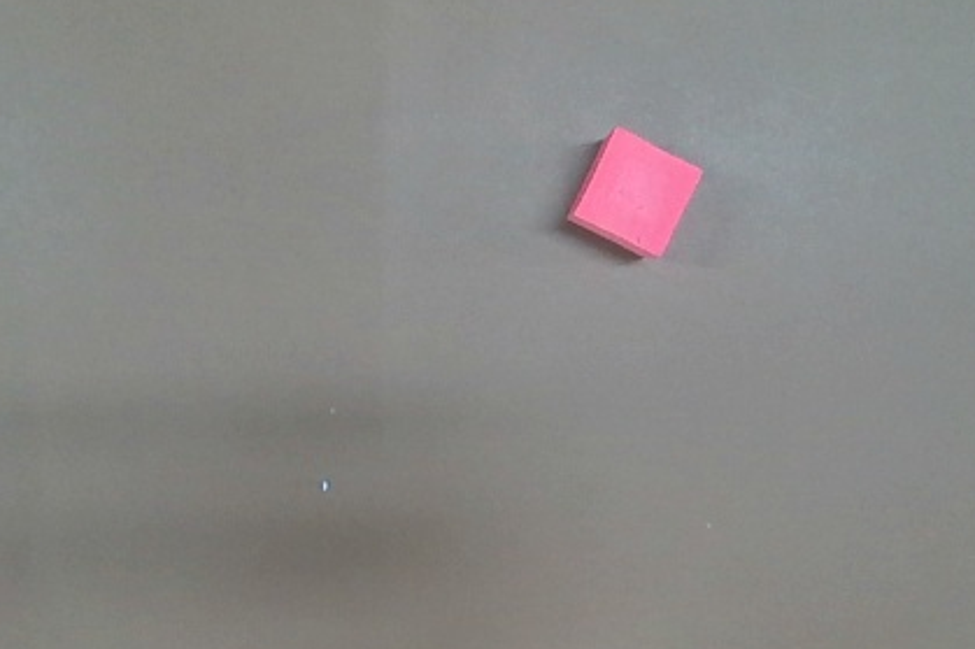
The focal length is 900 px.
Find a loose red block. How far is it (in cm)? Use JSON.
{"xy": [636, 191], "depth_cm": 55.4}
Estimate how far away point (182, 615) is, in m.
0.665
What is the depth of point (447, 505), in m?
0.649
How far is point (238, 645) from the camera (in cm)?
66.9
